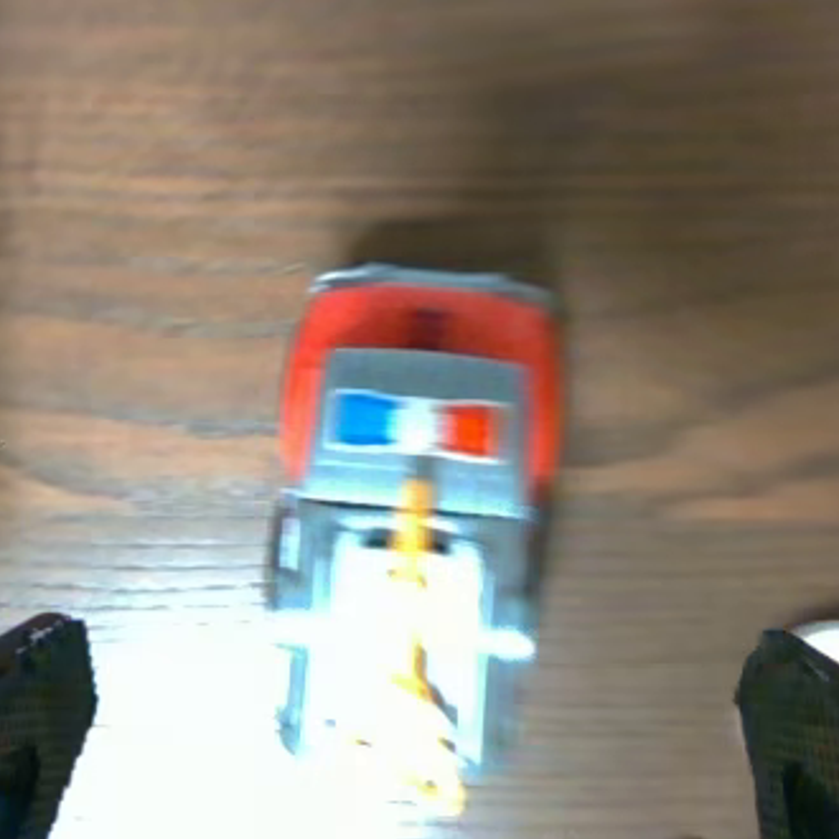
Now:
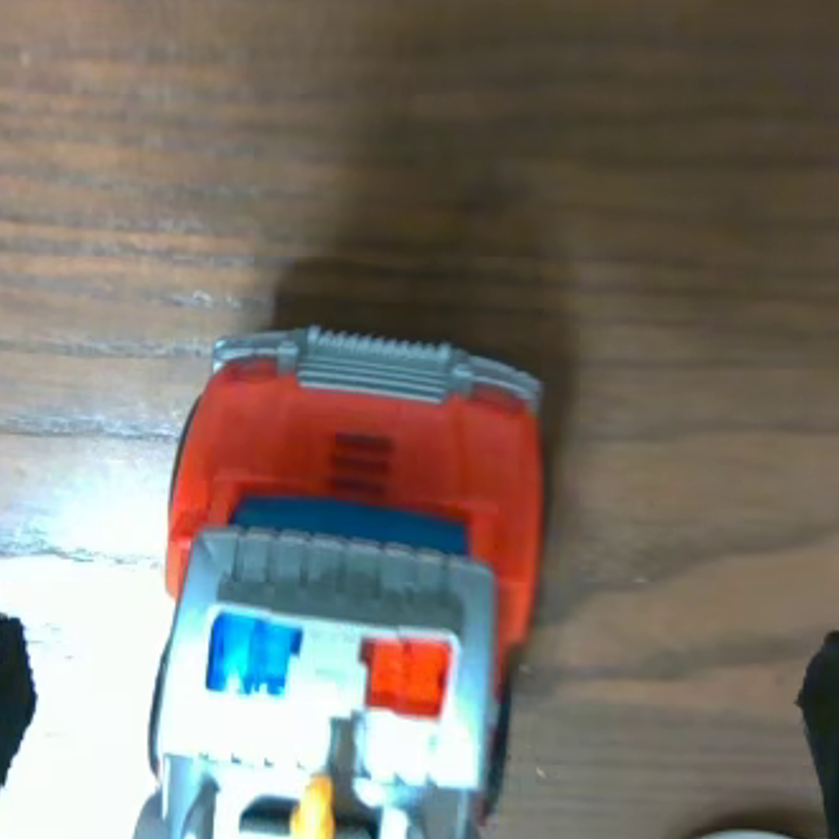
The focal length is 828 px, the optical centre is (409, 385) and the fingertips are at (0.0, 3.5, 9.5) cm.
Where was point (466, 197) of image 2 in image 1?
[552, 133]
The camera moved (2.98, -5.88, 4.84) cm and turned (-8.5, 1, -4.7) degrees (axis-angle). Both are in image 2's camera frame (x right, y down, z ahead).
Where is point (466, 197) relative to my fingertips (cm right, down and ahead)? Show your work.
Same point in image 1: (552, 133)
Lens distortion: small
Without the rotation = (552, 133) rotated by (8.5, -1, 4.7) degrees = (571, 6)
Parallax in y = 6 - 197 = -191 px
Pixels from centre = 6 - 385 = -379 px
Depth = (focal length × move down - pixels from centre × move ahead) / parallax = (828 × (-5.88) - (-379) × 4.84) / (-191) = (-4868.64 - (-1834.36)) / (-191) = -3034.28 / (-191) = 15.9 cm
Right of the camera = (x - centre x) × depth / focal length = (466 - 409) × 15.9 / 828 = 1.1 cm
Down from the camera = (y - centre y) × depth / focal length = (197 - 385) × 15.9 / 828 = -3.6 cm
Offset = (right, down, depth) - fingertips = (1.1, -3.6, 15.9) - (0.0, 3.5, 9.5) = (1.1, -7.1, 6.4) cm
Between the fingers? no
